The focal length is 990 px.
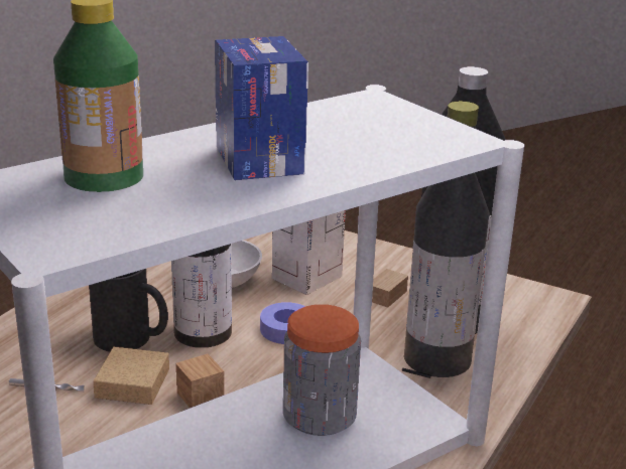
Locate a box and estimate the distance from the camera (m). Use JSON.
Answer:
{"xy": [131, 375], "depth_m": 1.038}

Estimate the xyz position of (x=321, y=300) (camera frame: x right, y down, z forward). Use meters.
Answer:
(0.010, 0.083, 1.238)

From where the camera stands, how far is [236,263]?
1299mm

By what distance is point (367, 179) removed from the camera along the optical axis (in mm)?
780

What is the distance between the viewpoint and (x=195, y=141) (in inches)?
33.25

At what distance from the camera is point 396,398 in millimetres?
1031

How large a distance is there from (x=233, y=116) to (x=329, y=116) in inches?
7.09

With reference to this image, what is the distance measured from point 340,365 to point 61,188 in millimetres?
325

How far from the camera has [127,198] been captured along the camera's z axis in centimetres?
73.5

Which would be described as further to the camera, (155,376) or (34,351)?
(155,376)

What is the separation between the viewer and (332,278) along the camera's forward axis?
4.193 feet

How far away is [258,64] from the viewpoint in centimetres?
73.5

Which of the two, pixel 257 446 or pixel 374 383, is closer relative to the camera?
pixel 257 446

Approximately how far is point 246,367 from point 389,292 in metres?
0.220

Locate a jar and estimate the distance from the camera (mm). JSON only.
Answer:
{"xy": [321, 369], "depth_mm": 928}

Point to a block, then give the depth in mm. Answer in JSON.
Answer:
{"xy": [388, 287], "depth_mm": 1226}

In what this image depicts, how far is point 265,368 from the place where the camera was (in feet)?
3.605

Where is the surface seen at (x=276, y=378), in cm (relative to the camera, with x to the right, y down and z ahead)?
(-3.9, 15.4, 105.4)

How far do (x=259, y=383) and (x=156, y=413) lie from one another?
0.112 meters

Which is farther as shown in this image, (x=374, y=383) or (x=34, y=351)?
(x=374, y=383)
